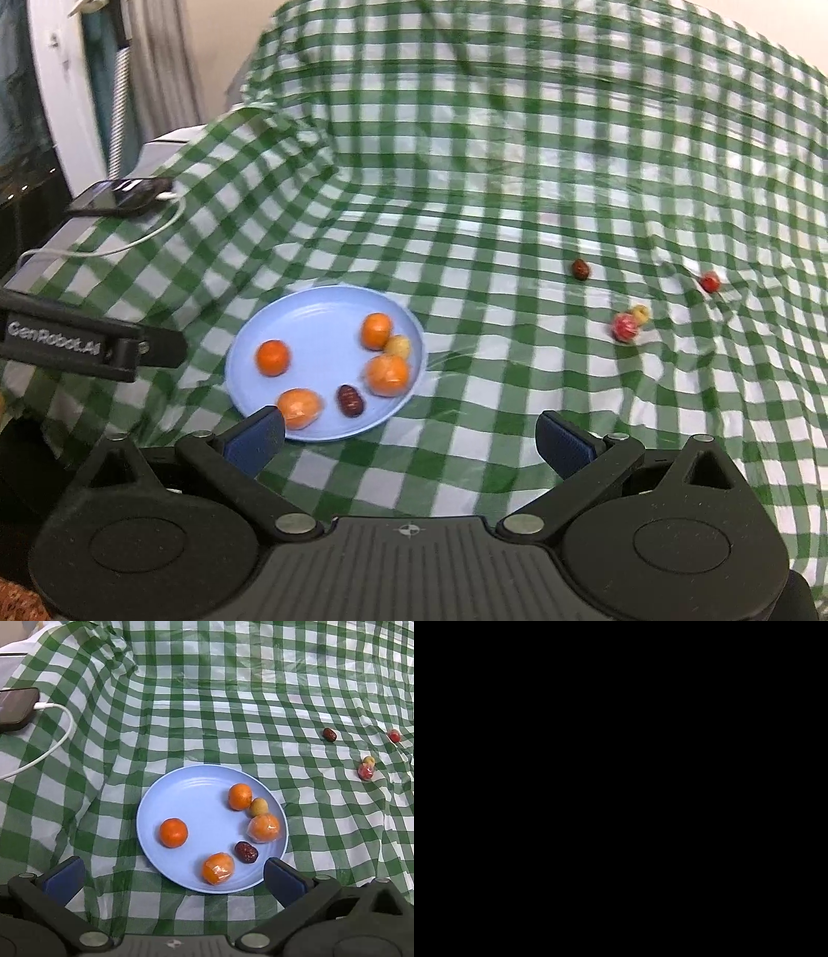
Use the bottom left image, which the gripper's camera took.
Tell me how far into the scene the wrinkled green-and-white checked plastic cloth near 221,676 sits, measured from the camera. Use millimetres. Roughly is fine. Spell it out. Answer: Six hundred one millimetres
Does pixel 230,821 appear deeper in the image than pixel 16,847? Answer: Yes
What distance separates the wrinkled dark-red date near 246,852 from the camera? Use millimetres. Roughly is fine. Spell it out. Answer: Three hundred thirty-nine millimetres
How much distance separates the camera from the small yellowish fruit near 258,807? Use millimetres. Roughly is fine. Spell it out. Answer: Three hundred eighty-one millimetres
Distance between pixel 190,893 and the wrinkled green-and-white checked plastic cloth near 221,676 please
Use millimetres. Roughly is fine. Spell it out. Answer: Four hundred eighty-eight millimetres
